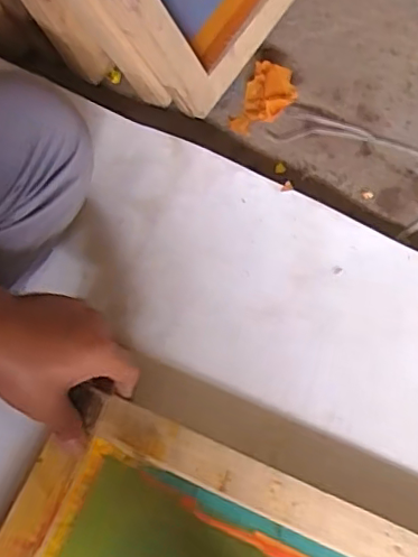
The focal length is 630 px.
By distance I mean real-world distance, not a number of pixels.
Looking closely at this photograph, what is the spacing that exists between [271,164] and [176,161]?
10.3cm

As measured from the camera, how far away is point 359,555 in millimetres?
544

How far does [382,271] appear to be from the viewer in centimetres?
62.5

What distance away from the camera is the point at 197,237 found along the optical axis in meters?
0.644

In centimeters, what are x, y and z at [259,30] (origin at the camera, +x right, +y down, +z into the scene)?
(5.7, -28.3, 68.2)

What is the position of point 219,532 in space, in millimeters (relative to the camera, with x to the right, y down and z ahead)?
(12, 203, 582)

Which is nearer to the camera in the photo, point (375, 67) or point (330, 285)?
point (330, 285)

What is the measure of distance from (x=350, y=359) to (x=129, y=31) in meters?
0.378

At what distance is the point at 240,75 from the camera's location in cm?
68.3

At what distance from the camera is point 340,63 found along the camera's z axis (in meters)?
0.702

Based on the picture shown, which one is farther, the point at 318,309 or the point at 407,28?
the point at 407,28

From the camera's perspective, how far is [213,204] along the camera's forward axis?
64.4 cm

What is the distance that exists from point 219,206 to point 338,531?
302 mm

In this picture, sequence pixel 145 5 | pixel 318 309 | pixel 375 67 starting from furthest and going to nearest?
pixel 375 67
pixel 318 309
pixel 145 5

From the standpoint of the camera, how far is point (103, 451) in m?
0.602

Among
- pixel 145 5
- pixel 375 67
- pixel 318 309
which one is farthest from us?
pixel 375 67

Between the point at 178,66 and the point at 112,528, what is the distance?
1.362 ft

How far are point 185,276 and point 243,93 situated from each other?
0.215 meters

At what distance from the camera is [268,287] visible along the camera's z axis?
2.076ft

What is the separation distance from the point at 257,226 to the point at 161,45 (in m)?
0.204

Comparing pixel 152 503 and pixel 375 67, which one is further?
pixel 375 67

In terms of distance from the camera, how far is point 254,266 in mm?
637

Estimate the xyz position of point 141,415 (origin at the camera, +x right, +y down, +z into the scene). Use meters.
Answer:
(-0.053, 0.108, 0.574)
